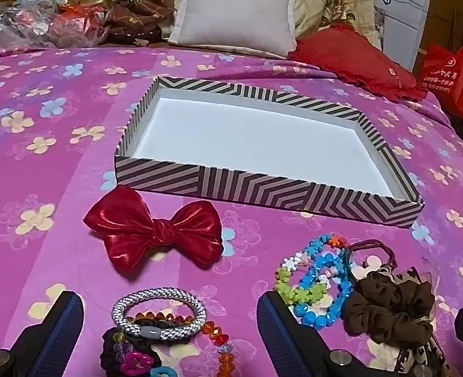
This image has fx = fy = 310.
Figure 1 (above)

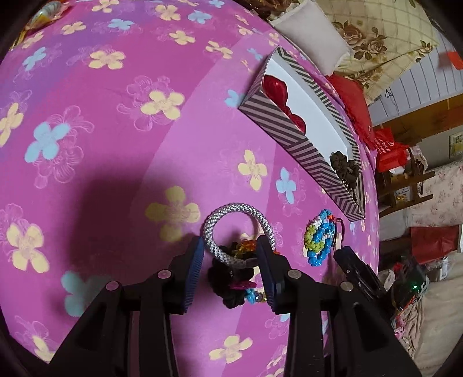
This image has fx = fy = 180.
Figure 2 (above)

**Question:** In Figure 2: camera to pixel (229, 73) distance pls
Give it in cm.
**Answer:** 19.3 cm.

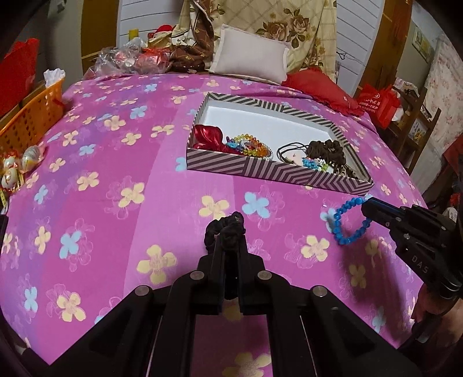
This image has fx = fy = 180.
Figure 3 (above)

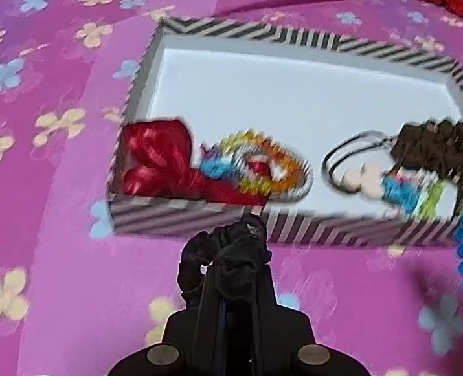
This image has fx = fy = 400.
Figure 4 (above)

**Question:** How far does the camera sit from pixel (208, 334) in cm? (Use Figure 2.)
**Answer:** 11.2 cm.

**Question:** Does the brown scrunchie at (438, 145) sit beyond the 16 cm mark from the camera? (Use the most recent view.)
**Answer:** Yes.

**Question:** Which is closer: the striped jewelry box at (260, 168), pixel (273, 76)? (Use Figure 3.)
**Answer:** The striped jewelry box at (260, 168).

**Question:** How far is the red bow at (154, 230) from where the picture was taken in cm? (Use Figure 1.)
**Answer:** 22.2 cm.

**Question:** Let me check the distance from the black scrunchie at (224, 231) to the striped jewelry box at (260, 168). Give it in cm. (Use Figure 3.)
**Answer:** 14.0 cm.

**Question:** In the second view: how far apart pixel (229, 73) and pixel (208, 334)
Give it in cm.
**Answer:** 28.5 cm.

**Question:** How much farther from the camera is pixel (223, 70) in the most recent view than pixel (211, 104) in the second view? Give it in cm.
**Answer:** 20.1 cm.

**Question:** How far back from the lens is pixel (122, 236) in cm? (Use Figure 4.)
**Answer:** 24.1 cm.

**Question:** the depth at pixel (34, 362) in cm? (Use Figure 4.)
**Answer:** 18.2 cm.

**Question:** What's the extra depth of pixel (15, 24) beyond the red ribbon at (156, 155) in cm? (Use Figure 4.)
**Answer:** 15.2 cm.

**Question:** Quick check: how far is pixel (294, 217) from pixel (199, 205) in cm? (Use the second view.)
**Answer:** 11.9 cm.

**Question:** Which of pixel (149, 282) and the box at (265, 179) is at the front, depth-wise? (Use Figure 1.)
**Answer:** Pixel (149, 282).

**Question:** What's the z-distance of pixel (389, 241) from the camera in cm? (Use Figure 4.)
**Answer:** 24.6 cm.

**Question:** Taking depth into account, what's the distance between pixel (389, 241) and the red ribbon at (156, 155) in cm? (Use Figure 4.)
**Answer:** 16.2 cm.

